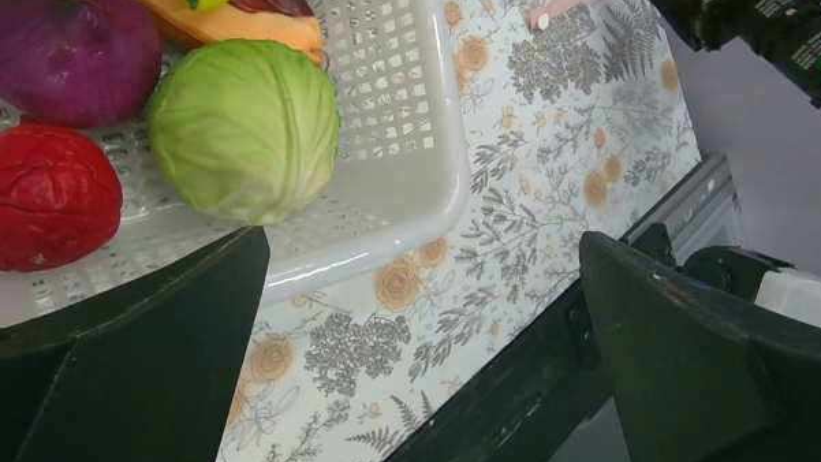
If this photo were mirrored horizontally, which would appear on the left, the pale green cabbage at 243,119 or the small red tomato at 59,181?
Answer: the pale green cabbage
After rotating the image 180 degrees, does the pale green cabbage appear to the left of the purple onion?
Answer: yes
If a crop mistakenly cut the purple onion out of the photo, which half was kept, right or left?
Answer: right
